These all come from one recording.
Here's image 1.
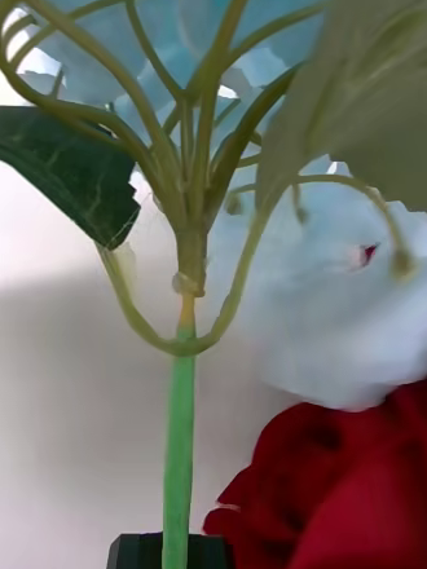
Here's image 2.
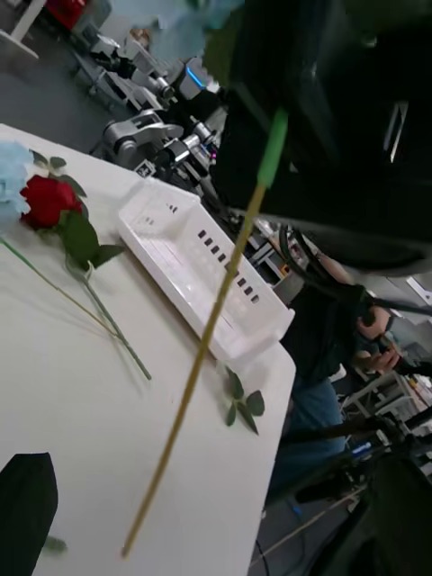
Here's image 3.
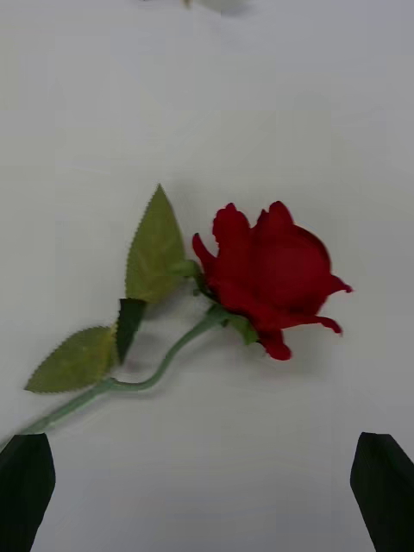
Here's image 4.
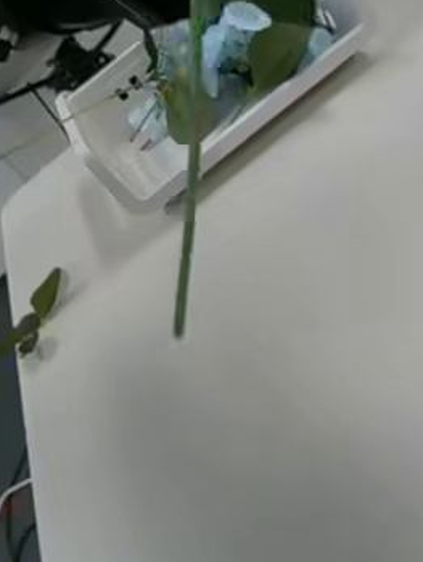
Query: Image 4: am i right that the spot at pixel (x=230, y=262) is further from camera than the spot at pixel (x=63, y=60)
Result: no
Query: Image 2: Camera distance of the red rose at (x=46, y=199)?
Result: 0.44m
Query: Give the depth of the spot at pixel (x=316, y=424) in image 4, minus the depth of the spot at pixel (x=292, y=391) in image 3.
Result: 0.22m
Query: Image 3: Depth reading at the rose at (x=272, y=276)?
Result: 0.16m
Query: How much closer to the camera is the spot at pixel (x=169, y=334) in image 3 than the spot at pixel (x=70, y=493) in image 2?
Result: 0.06m
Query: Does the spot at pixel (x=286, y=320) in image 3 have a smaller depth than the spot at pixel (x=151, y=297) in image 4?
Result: yes
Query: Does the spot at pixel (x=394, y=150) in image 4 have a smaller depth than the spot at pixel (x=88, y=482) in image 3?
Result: no
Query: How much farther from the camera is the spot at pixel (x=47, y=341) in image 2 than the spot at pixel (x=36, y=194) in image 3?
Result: 0.14m
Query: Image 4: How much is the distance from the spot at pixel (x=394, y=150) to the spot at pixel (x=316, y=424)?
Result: 0.28m
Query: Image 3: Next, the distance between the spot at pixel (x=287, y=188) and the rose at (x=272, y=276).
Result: 0.11m
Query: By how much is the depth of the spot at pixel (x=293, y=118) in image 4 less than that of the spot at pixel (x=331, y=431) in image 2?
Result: 0.54m
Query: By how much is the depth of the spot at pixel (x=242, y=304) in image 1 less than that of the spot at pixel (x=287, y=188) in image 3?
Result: 0.05m
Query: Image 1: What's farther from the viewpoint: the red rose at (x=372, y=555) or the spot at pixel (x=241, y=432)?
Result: the spot at pixel (x=241, y=432)
